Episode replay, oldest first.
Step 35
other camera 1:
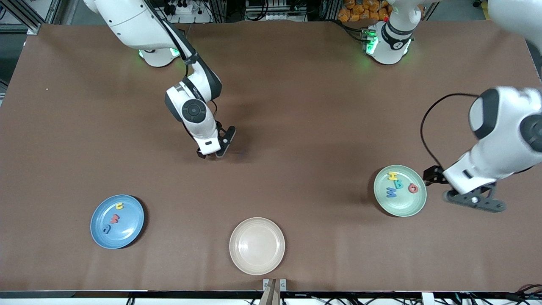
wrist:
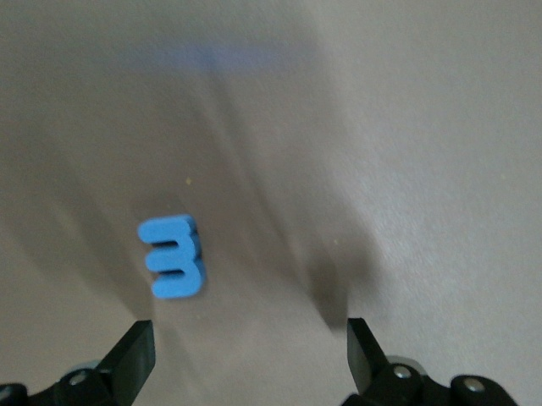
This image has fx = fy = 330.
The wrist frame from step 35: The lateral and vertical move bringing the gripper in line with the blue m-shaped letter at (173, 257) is 34 mm to the left and 38 mm up.
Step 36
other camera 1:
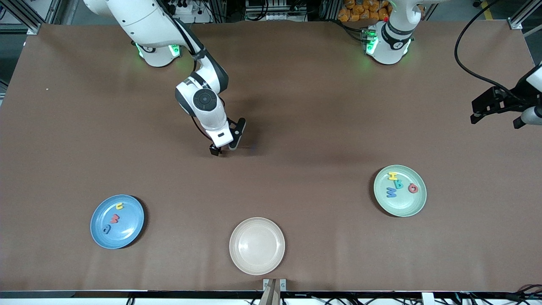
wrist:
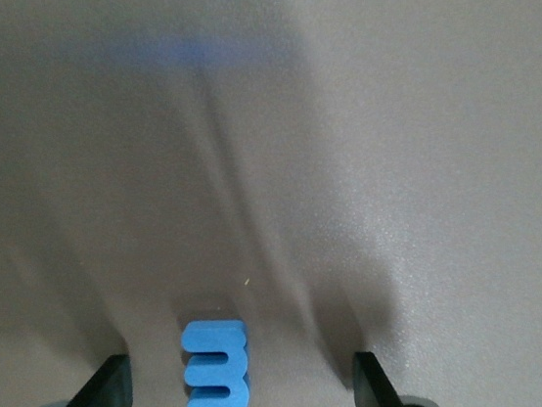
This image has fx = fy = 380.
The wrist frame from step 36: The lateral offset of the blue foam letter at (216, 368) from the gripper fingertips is 9 mm to the left.
